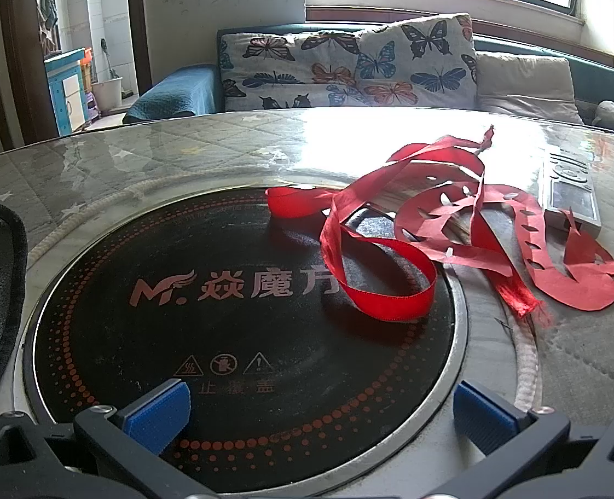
How far away does the surface at (x=523, y=267) sit from the point where this was shot? (in meters) Reply in plain English.

0.22 meters from the camera.

I'm trying to tell which is farther from the camera, the surface at (x=207, y=48) or the surface at (x=192, y=134). Reply in plain English.

The surface at (x=207, y=48), it's more distant.

Say the depth of the surface at (x=224, y=94). (in meters) Reply in plain English.

1.63 meters from the camera.

